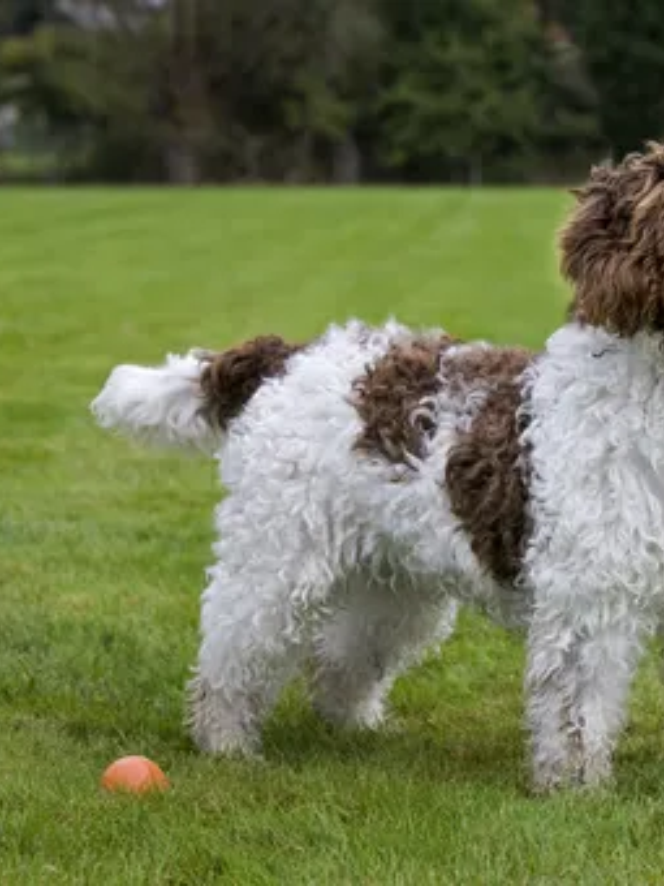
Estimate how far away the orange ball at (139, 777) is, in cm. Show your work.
Endpoints: (101, 779), (168, 779)
True size ~ 17.7 cm
Size in pixels = 168 - 101 = 67 px
Focal length ~ 1870 px
Depth = focal length * true size / size in pixels = 1870 * 17.7 / 67 = 494.0 cm
